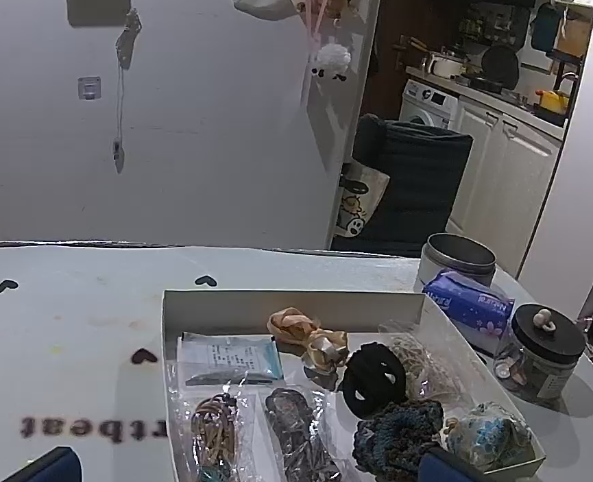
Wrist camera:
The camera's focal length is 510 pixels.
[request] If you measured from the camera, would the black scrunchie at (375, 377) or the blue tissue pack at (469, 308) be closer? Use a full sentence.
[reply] Between the blue tissue pack at (469, 308) and the black scrunchie at (375, 377), the nearer to the camera turns out to be the black scrunchie.
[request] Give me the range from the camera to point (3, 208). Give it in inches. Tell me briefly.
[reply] The distance from the camera to point (3, 208) is 47.8 in.
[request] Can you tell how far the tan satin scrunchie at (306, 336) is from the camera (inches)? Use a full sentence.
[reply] The camera is separated from the tan satin scrunchie at (306, 336) by 21.2 in.
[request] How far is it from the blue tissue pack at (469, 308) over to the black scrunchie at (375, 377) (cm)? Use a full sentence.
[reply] The vector from the blue tissue pack at (469, 308) to the black scrunchie at (375, 377) has a length of 19.6 cm.
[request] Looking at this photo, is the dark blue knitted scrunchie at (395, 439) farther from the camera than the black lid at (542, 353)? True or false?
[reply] false
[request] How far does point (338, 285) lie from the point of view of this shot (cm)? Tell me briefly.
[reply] Point (338, 285) appears at a camera distance of 70.5 cm.
